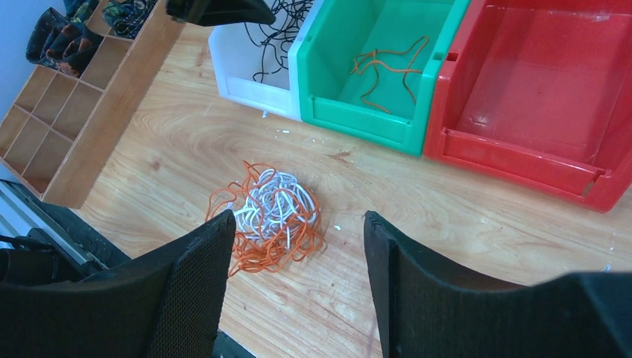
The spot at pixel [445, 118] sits 9 in from the camera.
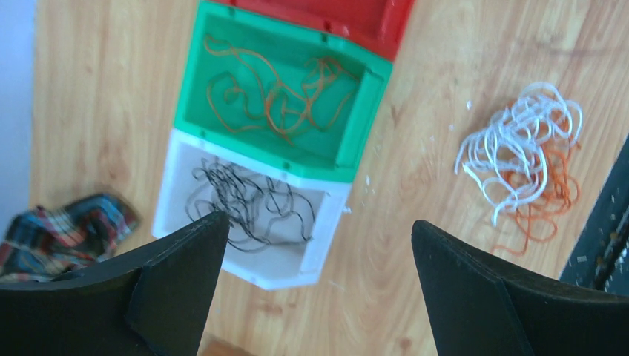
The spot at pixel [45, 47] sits 17 in from the camera.
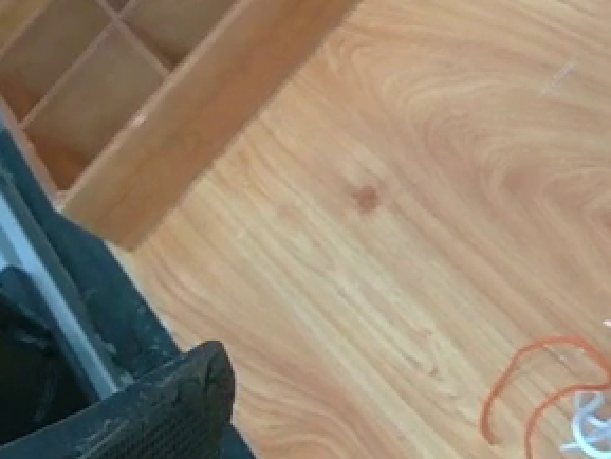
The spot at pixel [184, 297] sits 19 in from the camera.
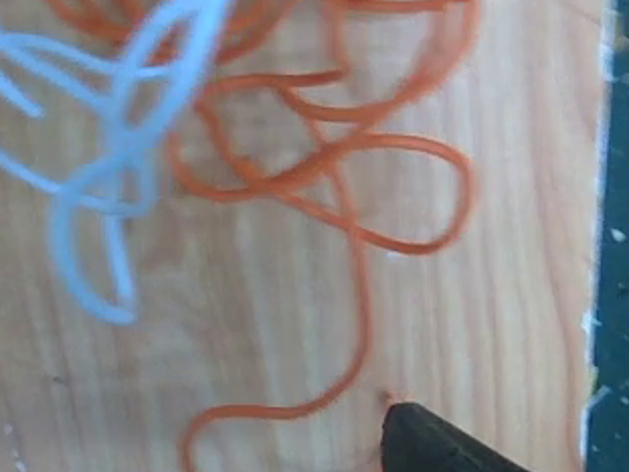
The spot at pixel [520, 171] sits 7 in from the camera.
